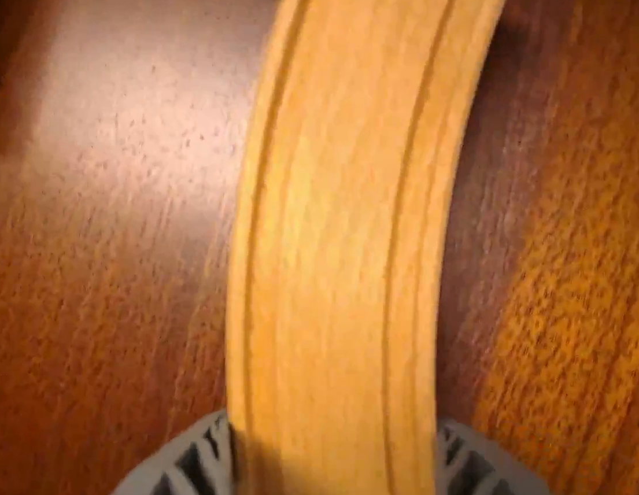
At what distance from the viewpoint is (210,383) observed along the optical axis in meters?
0.125

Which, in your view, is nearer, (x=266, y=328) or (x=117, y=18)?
(x=266, y=328)

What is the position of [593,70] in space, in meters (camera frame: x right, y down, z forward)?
(0.062, -0.041, 0.123)

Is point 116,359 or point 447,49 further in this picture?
point 116,359

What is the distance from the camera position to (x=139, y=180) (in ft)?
0.425

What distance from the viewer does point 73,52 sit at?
0.437ft

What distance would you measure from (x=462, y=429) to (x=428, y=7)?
3.23 inches

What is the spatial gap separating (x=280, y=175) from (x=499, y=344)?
0.196 ft

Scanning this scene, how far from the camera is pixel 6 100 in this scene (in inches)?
5.27

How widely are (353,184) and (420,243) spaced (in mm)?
17

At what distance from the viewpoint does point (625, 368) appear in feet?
0.386

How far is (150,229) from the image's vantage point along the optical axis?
0.128m

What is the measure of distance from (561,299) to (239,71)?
0.089 m

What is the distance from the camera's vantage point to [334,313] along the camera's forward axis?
10.7 cm

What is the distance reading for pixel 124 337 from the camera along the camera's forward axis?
0.417 feet

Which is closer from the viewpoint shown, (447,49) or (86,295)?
(447,49)

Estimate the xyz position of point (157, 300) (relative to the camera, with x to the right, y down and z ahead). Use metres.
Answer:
(-0.037, 0.012, 0.127)

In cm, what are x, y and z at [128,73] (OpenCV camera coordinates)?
(-4.5, -4.1, 13.2)

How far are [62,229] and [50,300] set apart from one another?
0.67 inches

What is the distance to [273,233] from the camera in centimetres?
10.9

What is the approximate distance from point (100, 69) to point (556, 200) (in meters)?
0.110
